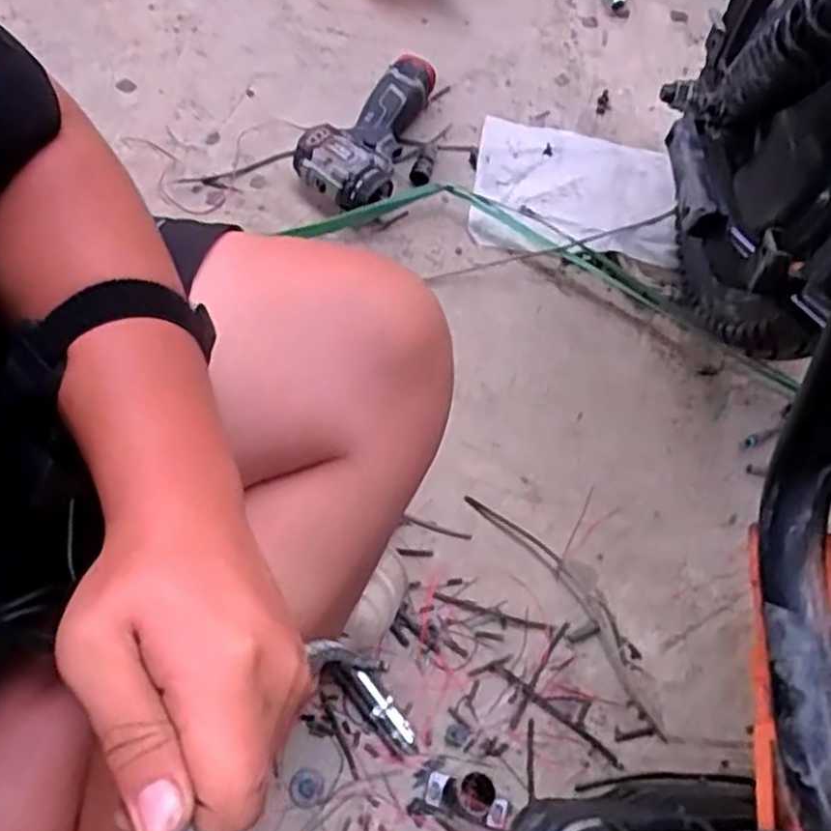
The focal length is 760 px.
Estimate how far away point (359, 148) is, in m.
0.781
